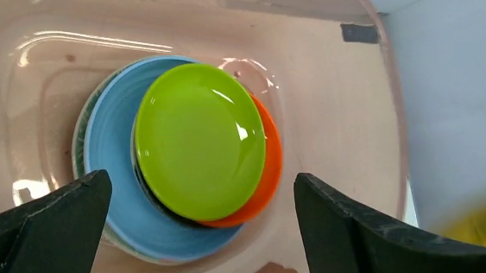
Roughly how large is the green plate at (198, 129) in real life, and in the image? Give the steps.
Real size ≈ 15.3 cm
Edges: (179, 65), (220, 217)
Size in pixels = √((220 - 179)² + (217 - 65)²) = 157 px
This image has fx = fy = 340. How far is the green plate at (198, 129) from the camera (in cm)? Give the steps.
Distance = focal length · real size / size in pixels = 340 · 15.3 / 157 = 33.1 cm
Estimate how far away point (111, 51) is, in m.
0.37
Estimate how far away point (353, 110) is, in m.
0.58
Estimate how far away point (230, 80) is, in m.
0.36
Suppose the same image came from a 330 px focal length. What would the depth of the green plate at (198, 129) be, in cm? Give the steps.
Distance = focal length · real size / size in pixels = 330 · 15.3 / 157 = 32.2 cm
